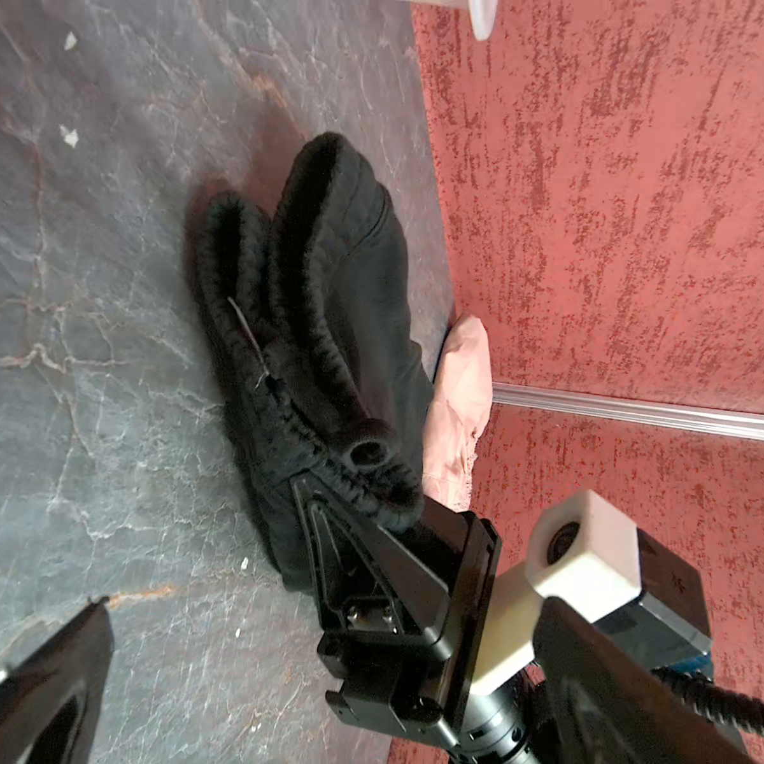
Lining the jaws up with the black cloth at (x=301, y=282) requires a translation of one centimetre left and four centimetres up.
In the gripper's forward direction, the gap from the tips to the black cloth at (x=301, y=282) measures thirteen centimetres.
